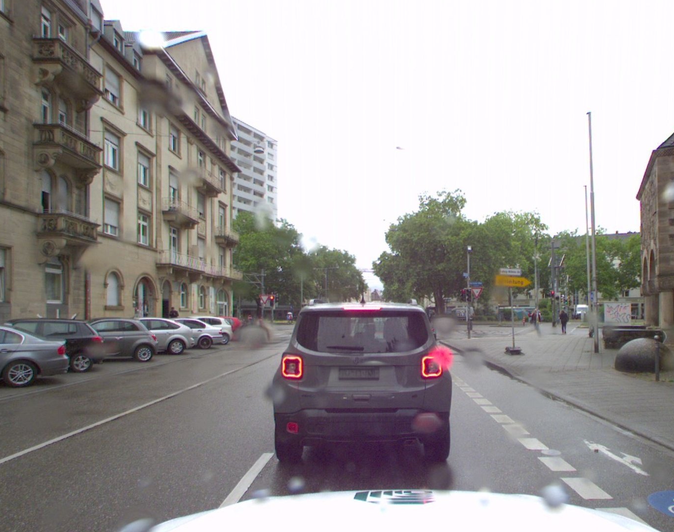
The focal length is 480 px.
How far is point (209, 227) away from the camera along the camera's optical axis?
4212 cm

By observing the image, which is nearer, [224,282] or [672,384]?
[672,384]

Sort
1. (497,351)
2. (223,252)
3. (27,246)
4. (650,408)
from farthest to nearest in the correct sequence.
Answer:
(223,252) > (27,246) > (497,351) > (650,408)

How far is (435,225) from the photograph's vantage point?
72.4 m

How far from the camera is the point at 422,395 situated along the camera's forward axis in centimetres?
436

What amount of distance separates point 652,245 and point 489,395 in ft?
43.7

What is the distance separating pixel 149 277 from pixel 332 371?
95.3 ft

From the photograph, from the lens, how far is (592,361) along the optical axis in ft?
39.8

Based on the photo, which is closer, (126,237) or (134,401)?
(134,401)

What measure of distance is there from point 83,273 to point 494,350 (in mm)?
19560

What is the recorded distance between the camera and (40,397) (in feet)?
34.6

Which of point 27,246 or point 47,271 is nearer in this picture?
point 27,246

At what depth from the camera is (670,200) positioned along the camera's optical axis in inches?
599

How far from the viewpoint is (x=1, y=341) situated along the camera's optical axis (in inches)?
450

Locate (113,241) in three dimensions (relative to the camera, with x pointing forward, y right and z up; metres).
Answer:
(27.35, -11.77, 1.15)

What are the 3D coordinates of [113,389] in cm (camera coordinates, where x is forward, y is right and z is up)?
(1099, -486, -275)

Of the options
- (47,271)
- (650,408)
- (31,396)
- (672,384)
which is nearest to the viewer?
(650,408)

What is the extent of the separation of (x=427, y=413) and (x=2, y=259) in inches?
813

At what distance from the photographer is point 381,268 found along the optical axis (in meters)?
74.7

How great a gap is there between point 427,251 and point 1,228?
190ft

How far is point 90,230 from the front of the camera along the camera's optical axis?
77.7 feet

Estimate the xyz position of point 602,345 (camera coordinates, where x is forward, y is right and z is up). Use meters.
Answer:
(17.10, 10.16, -2.97)

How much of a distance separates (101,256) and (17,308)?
629cm
